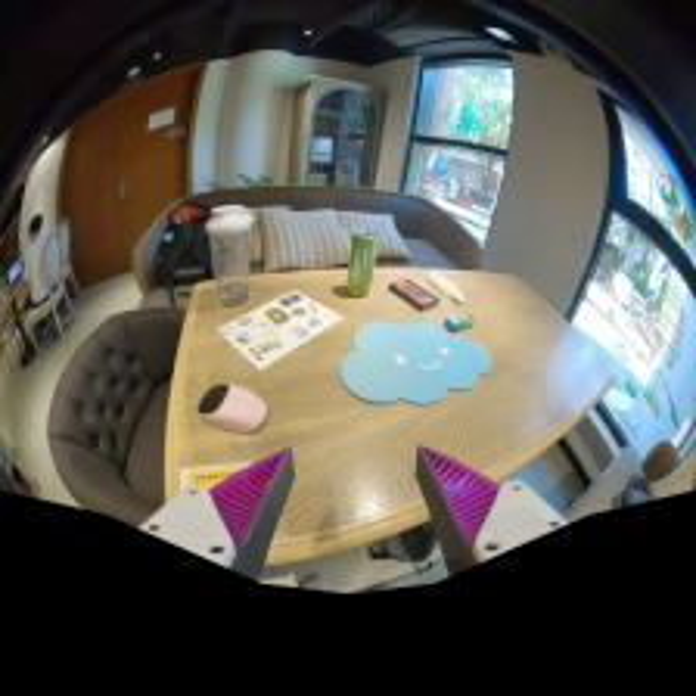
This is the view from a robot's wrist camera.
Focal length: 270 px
- The sofa near (312, 197) is it farther from camera than the round wooden table near (343, 452)?
- Yes
- Give me the direct distance from the point at (346, 156) to the pale pink mouse near (231, 405). (in millimeters)
- 2983 millimetres
- closest to cam between the pale pink mouse near (231, 405) and the printed sheet near (281, 324)?
- Looks like the pale pink mouse.
- Please compute the straight-line distance between the green cup near (361, 265) and the dark phone-like slab near (414, 293). (in millimeters)
- Somewhere around 165 millimetres.
- As seen in the photo, which lies farther from the camera: the light blue cloud-shaped mouse mat near (414, 365) or the dark phone-like slab near (414, 293)?
- I think the dark phone-like slab.
- How far does the printed sheet near (281, 324) sit from the sofa near (312, 197), in millimeters?
- ~1286 millimetres
- From this vantage point, how far off is the green cup near (361, 265), in millimeters?
- About 591 millimetres.
- What's the depth to the point at (340, 231), in millimeters?
- Roughly 1373 millimetres from the viewpoint.
